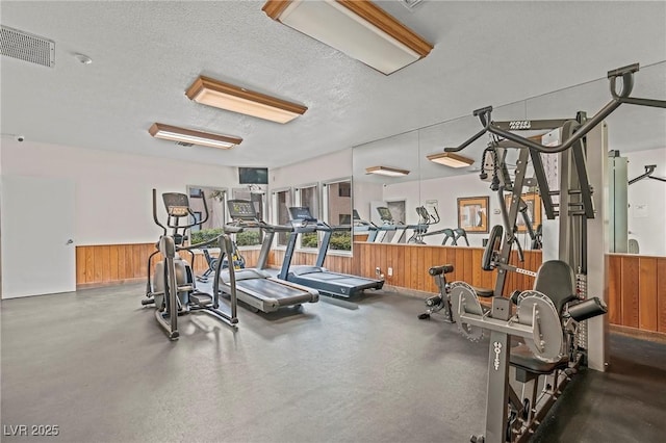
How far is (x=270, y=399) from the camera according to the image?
223cm

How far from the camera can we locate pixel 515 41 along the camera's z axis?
2.60m

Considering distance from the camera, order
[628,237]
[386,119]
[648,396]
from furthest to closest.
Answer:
1. [386,119]
2. [628,237]
3. [648,396]

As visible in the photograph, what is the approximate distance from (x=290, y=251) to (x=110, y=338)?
9.52 ft

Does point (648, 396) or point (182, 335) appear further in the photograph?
point (182, 335)

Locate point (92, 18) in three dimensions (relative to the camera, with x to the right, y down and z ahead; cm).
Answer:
(-174, -147, 228)

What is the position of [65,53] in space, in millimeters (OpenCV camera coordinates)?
(-2338, -1467, 2756)

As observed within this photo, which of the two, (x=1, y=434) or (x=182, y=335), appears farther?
(x=182, y=335)

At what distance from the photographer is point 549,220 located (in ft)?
10.5

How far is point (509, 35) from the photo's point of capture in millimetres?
2537

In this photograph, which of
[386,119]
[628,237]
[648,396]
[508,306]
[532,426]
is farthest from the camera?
[386,119]

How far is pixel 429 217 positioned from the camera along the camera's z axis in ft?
16.8

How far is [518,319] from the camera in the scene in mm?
1458

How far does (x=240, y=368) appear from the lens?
8.96 ft

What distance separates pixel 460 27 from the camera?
95.4 inches

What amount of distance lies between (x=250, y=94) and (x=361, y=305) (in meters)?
3.28

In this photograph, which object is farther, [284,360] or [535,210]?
[535,210]

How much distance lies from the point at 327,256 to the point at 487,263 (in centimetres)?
494

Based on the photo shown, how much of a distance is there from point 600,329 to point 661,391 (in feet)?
1.70

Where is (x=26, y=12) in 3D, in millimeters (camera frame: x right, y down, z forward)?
(-2155, -1467, 2221)

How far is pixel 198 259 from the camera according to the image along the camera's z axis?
7.88 metres

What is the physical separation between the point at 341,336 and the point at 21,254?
5893 millimetres

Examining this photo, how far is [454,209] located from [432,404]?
127 inches
